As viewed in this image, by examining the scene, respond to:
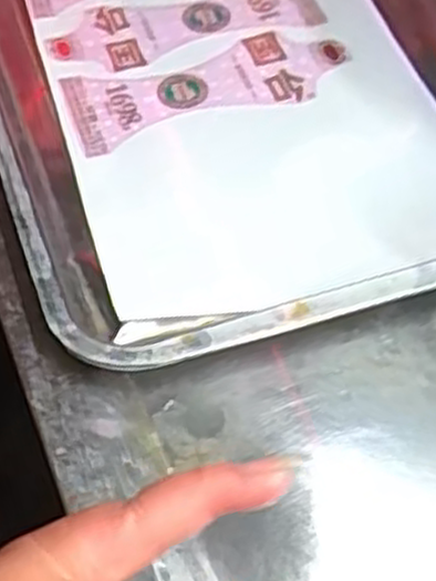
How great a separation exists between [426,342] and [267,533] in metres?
0.114

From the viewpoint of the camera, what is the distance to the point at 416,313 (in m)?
0.373

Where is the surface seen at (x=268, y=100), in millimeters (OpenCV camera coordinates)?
(24, -97, 461)

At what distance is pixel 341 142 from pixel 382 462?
175mm

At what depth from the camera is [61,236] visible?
389 mm

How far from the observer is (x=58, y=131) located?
44.6 cm

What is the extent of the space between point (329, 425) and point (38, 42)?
0.283m

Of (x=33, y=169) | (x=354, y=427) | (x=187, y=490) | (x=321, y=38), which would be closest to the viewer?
(x=187, y=490)

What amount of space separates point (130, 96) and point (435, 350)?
0.209 meters

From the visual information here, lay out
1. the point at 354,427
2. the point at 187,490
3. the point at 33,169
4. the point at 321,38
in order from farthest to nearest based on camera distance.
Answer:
the point at 321,38, the point at 33,169, the point at 354,427, the point at 187,490

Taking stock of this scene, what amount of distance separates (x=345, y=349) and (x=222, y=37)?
0.214 meters

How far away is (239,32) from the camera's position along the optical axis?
0.494 m

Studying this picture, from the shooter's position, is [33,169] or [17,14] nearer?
[33,169]

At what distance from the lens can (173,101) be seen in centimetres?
45.4

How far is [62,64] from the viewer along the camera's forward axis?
1.546 feet

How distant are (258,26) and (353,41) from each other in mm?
53

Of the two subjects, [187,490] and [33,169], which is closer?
[187,490]

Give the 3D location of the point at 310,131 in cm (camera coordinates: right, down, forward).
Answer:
(4.4, -7.7, 44.2)

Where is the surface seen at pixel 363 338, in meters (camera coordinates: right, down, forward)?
(0.061, 0.022, 0.365)

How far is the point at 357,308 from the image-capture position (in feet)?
1.148

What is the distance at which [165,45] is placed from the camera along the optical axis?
0.482m

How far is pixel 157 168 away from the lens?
42.7cm

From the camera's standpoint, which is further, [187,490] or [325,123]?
[325,123]
